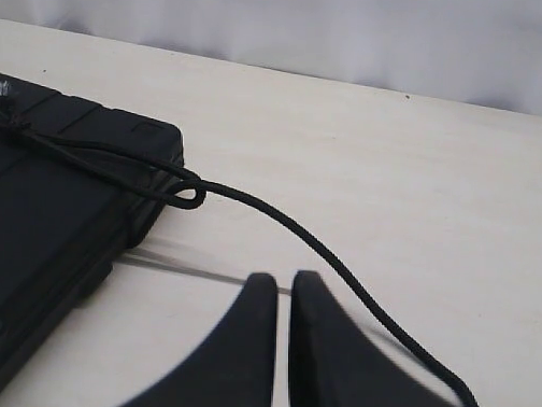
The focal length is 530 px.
Q1. Which has the lower depth value, the point at (69, 404) or the point at (434, 60)?
A1. the point at (69, 404)

Q2. How far is the point at (319, 362) from where the picture was taken?
A2. 8.0 cm

Q3. Depth estimate for the point at (193, 126), please.
A3. 53.8 cm

Q4. What distance separates the point at (166, 70) from the camera?
A4. 63.4 cm

Q5. Which is the far one, the point at (184, 402) or the point at (517, 313)?
A5. the point at (517, 313)

Q6. Kindly provide the distance between the point at (434, 60) and the point at (319, 362).
A6. 63.1 cm

Q7. If you stretched a string from the point at (166, 70) straight to the point at (193, 126), how long would it be?
A7. 13.5 cm

